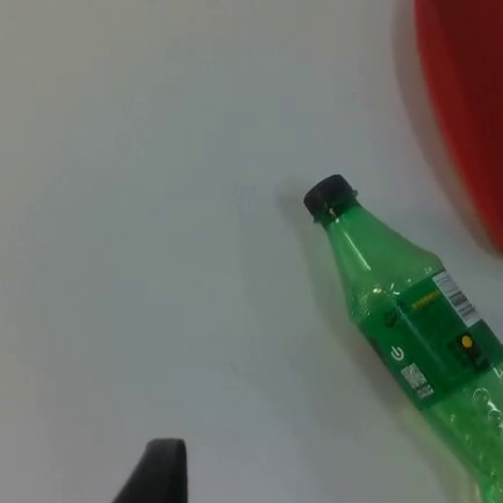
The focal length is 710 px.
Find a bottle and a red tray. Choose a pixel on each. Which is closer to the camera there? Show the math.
Bottle: pixel (442, 353), depth ≈ 38.0 cm
Red tray: pixel (498, 57), depth ≈ 54.2 cm
Compare the depths: 38.0 < 54.2
Answer: bottle
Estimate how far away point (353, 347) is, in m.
0.43
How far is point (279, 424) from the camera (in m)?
0.40
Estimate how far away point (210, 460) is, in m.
0.39
